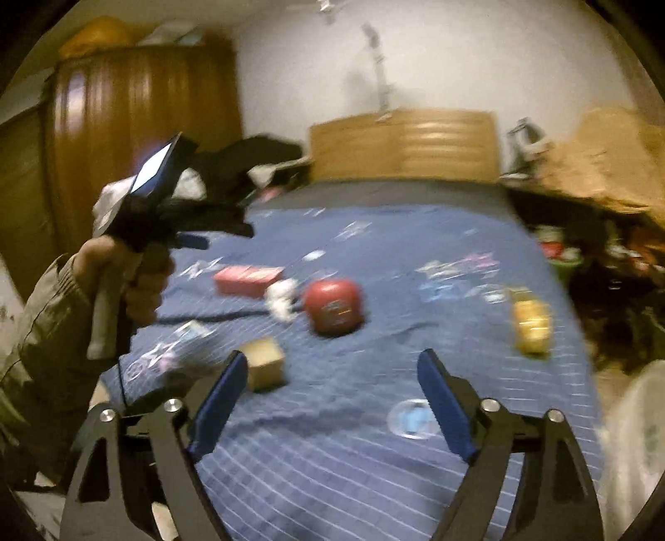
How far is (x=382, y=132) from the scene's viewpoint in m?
1.64

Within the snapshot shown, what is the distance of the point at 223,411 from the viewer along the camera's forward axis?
0.264ft

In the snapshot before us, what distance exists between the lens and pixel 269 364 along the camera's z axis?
0.24 meters

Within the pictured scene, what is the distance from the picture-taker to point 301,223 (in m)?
0.91

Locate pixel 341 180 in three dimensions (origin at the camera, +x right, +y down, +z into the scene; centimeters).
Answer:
(7.3, -81.4, 190.6)

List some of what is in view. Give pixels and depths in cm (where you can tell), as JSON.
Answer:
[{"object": "clear lid", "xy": [412, 418]}, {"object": "wooden headboard", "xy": [403, 146], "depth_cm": 160.4}, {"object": "tan box", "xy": [266, 366], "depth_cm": 23.6}, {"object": "red container", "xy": [333, 310], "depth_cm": 30.4}]

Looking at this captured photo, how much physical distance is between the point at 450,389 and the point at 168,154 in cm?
25.6

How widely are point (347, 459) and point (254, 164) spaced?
6.588ft

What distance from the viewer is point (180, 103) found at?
4.982ft

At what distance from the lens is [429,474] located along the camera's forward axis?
0.14 meters

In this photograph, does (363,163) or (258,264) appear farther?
(363,163)

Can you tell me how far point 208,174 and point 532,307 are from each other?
6.898 ft

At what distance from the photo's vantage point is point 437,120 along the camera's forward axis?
141.0 cm

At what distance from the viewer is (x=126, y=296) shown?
0.16 m

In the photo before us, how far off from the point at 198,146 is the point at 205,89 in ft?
8.22

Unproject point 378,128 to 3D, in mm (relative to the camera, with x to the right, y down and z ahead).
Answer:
(349, -1158, 1643)

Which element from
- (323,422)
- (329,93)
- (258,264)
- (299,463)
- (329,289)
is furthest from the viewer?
(329,93)

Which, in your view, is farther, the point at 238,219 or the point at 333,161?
the point at 333,161
